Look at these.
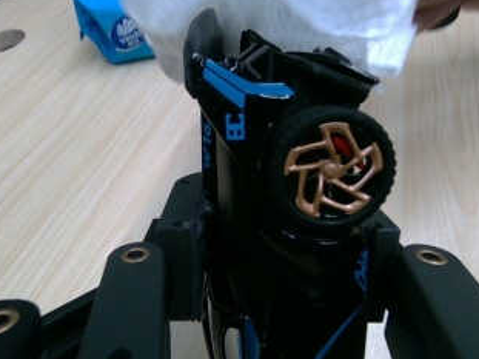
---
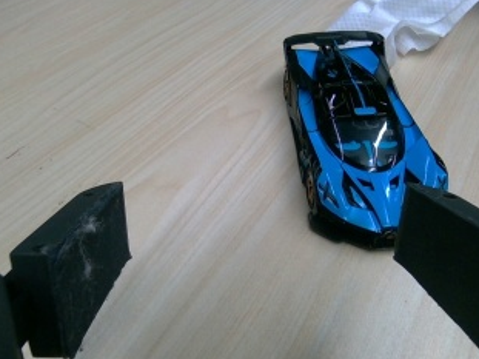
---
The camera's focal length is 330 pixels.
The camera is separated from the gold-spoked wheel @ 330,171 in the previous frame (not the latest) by 6.8 cm.
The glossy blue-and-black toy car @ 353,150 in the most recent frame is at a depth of 17.4 cm.
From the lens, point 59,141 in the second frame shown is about 21.9 cm away.
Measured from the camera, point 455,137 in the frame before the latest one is 23.3 cm away.
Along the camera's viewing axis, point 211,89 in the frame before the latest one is 7.8 cm out.
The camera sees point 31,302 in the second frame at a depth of 6.2 cm.
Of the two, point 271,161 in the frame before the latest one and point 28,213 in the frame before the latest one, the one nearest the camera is point 271,161 in the frame before the latest one.
